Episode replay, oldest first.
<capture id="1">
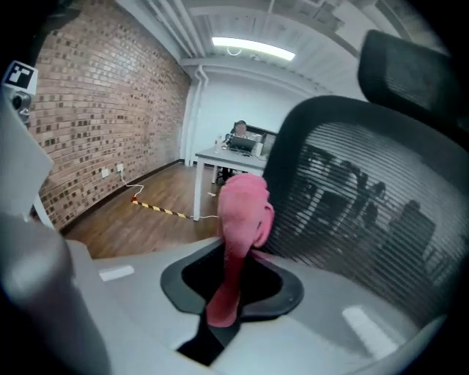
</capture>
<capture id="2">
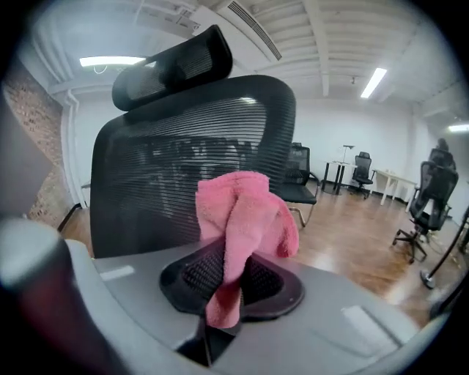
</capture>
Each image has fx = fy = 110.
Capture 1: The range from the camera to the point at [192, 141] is 8.4 ft.
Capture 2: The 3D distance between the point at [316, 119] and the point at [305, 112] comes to 1.2 ft.
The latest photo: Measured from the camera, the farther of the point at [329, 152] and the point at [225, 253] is the point at [329, 152].
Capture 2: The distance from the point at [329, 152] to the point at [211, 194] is 11.9 ft.
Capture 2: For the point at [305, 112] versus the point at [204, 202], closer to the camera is the point at [204, 202].
